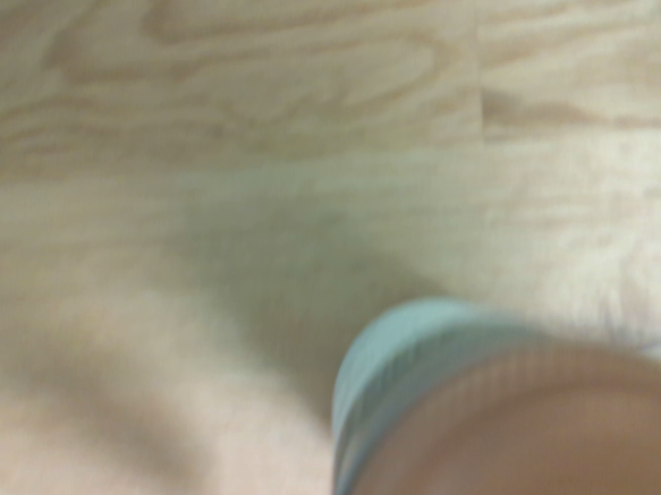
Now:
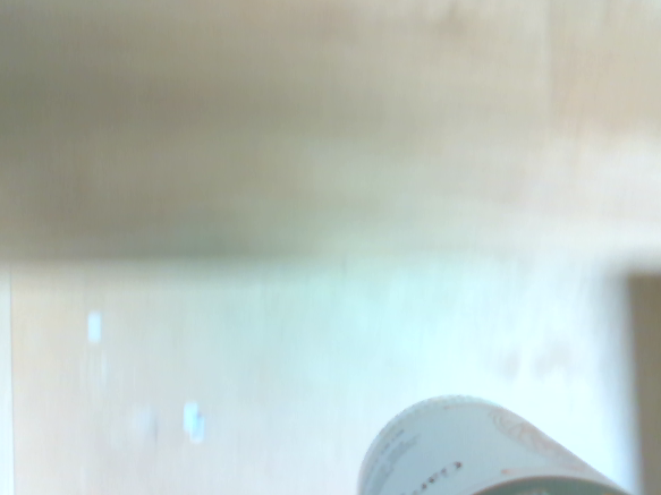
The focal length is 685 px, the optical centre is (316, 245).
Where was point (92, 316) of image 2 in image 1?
out of view
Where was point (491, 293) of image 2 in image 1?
out of view
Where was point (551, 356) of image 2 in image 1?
out of view
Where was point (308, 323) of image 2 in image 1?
out of view
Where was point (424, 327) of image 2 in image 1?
out of view
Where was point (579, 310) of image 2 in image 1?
out of view
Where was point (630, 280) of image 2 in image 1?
out of view
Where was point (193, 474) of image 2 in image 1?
out of view
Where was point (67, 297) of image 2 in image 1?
out of view
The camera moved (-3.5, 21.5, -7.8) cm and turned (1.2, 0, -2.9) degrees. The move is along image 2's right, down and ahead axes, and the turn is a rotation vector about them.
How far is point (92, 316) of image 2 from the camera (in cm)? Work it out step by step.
Match in image 1: out of view, so can't triangulate
Depth ≈ 43.0 cm
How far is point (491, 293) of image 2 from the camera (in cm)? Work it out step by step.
Match in image 1: out of view, so can't triangulate
Depth ≈ 43.0 cm
